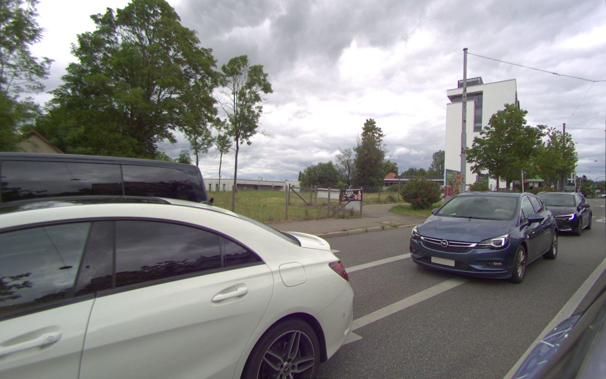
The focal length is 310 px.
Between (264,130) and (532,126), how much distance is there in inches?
951

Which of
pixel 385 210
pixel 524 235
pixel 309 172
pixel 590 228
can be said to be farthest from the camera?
pixel 309 172

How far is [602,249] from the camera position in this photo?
25.4ft

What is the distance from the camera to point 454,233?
17.1 feet

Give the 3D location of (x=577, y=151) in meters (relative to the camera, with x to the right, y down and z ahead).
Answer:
(38.73, -4.60, 43.52)

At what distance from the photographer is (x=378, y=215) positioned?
51.6 feet

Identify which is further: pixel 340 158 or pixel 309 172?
pixel 340 158

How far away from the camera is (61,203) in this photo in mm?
1600

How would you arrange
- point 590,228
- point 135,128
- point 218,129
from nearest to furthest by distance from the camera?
point 590,228 → point 135,128 → point 218,129

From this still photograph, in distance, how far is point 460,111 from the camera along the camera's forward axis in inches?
2865

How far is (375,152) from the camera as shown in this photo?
59.6 metres

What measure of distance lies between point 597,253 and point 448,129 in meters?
74.2

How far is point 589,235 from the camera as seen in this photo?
33.2 feet

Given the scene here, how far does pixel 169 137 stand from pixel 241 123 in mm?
11361

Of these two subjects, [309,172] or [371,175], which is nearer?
[309,172]

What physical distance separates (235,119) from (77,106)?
1401 centimetres

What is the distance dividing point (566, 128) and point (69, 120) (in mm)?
60874

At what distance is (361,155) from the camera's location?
194ft

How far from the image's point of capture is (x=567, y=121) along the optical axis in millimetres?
46658

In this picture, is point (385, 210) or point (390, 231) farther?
point (385, 210)

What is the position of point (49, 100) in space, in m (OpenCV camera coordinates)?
(-14.80, -4.86, 18.58)

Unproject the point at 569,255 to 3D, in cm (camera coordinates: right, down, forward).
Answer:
(610, 149, 706)

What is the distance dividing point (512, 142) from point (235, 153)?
2527 centimetres
